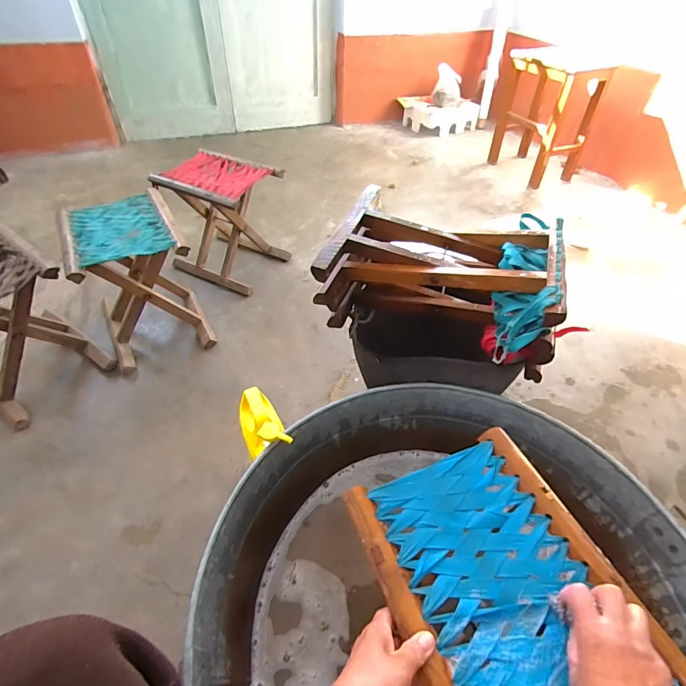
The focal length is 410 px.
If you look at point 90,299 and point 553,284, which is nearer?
point 553,284

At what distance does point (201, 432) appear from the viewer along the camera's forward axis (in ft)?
3.067

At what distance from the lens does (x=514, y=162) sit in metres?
2.065

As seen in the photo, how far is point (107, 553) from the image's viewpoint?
0.729 m

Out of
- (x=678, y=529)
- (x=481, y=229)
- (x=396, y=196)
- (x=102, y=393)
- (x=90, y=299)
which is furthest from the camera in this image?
(x=396, y=196)

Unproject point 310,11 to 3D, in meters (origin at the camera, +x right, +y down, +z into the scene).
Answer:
(-0.160, -1.618, 2.002)

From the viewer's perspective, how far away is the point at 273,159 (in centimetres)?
194.4

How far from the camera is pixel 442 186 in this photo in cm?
198.1

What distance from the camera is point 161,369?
3.406 ft

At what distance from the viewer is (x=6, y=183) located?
64.31 inches

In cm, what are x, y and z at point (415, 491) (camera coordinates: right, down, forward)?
(9.1, 18.5, 51.3)

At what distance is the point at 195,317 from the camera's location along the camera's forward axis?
1104 millimetres

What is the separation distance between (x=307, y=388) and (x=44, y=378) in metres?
0.650

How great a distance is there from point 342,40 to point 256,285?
5.138 feet

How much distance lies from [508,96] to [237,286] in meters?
1.548

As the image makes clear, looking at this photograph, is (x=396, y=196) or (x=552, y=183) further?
(x=552, y=183)

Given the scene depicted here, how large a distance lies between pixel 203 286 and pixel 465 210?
41.39 inches

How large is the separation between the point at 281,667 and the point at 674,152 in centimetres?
215.3

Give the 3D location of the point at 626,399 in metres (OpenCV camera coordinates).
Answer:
(0.701, 0.140, 1.017)

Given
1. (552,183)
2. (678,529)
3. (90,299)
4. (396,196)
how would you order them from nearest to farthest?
1. (678,529)
2. (90,299)
3. (396,196)
4. (552,183)

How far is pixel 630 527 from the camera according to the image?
0.626 metres

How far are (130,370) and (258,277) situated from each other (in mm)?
491
